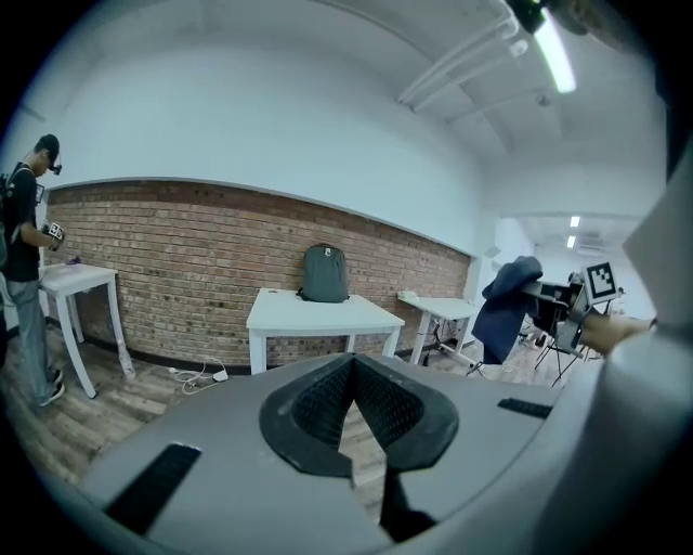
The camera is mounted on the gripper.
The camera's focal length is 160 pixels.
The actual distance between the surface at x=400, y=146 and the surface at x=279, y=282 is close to 1.590 meters.
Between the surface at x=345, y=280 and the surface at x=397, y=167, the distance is 1.107 meters.
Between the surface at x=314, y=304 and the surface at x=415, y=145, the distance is 1.748 meters.
